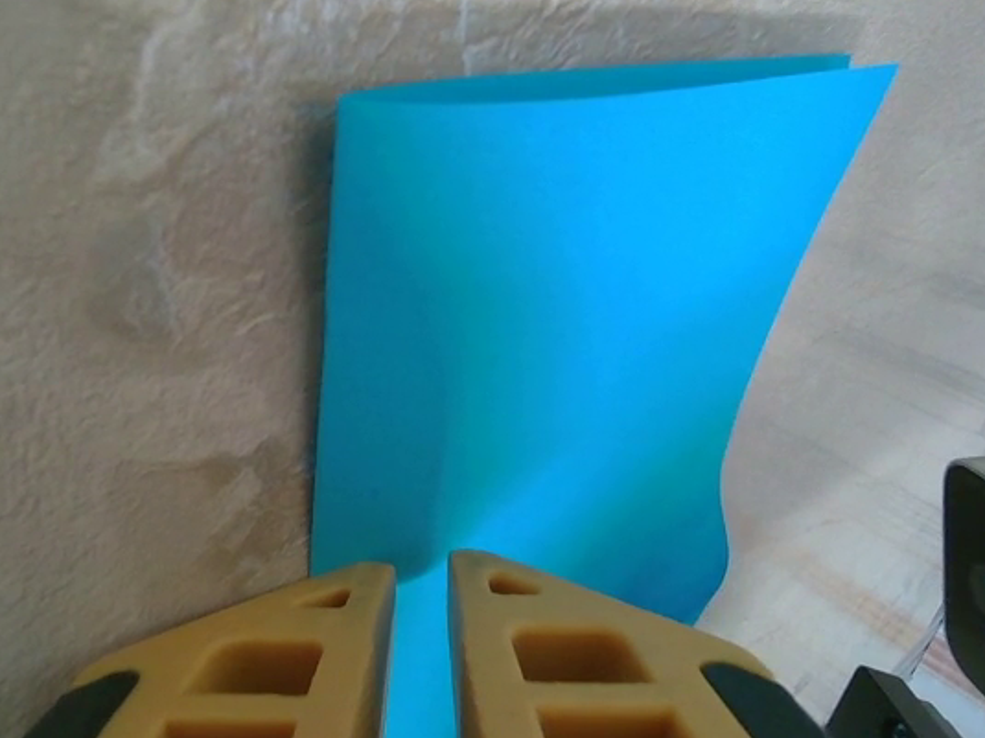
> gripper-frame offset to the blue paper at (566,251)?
Roughly 19 mm right, 41 mm up and 13 mm forward.
